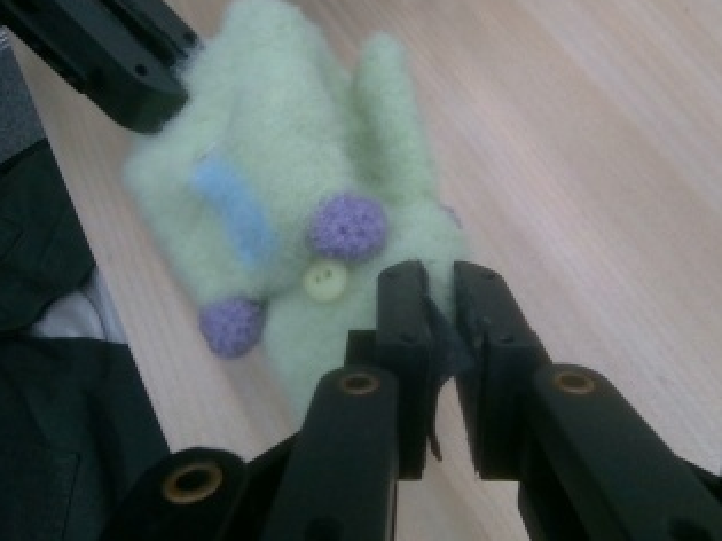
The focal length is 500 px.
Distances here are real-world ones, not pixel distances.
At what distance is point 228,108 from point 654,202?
13.4 cm

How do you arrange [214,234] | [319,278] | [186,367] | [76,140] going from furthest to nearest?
[76,140] > [186,367] > [214,234] > [319,278]

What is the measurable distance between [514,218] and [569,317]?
37 millimetres

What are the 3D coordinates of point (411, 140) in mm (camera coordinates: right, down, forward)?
(11, -28, 107)

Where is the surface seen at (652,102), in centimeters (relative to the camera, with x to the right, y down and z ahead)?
(10.2, -5.9, 16.8)

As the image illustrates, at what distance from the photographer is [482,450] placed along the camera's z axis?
0.250ft

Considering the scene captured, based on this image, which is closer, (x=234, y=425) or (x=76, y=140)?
(x=234, y=425)

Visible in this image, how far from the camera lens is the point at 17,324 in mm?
276

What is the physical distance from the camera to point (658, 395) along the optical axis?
141mm

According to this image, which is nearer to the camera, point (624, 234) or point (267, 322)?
point (267, 322)

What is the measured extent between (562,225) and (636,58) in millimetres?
71

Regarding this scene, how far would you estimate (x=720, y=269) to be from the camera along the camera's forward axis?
0.486 ft

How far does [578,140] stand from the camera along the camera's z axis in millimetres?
169

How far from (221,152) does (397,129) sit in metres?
0.038

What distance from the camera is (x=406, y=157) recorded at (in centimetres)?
10.6

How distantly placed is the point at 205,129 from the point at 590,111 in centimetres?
13.0

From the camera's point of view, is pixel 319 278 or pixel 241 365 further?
pixel 241 365

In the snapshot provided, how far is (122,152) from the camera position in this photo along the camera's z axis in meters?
0.203

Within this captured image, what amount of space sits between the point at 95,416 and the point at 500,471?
241 mm

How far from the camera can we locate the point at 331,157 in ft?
0.340

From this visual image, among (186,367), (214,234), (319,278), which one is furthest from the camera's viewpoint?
(186,367)

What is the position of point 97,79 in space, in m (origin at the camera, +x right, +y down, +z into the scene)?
(-0.068, -0.049, 0.132)

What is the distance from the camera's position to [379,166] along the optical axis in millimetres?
107
